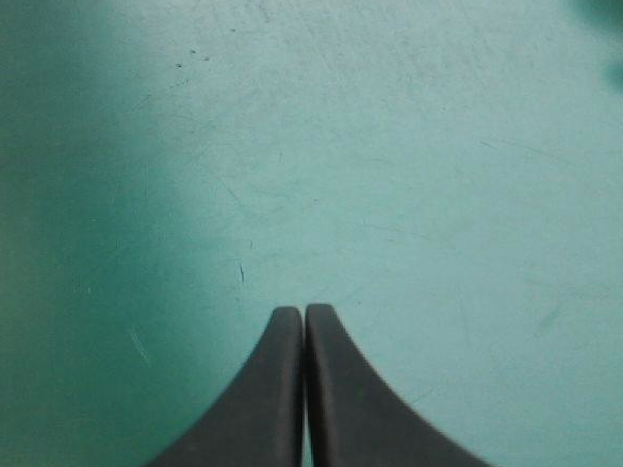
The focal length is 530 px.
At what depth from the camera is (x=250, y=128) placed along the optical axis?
280 mm

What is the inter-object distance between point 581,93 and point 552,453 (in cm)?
19.5

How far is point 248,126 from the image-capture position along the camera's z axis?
28.0 centimetres

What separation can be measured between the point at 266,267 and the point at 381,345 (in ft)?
0.208

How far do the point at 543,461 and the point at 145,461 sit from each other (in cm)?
16.3

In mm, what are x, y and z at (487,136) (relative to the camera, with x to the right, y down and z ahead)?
(96, -53, 289)

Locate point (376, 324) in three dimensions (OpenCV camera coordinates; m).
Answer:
(0.030, 0.042, 0.244)

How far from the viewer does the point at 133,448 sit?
0.217 m

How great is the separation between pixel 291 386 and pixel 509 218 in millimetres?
215

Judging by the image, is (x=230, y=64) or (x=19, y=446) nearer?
(x=19, y=446)

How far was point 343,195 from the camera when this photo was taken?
269 millimetres

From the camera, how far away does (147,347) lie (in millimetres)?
232

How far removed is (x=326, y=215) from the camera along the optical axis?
263 mm

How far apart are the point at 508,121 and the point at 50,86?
25.1 cm

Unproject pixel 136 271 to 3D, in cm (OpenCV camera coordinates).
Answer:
(-8.1, 1.8, 24.5)

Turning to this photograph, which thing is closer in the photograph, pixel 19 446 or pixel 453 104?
pixel 19 446

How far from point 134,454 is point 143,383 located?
0.089 ft

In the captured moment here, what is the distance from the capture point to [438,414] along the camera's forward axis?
0.232 m

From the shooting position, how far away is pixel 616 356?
9.75 inches

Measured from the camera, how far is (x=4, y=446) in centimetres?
21.4
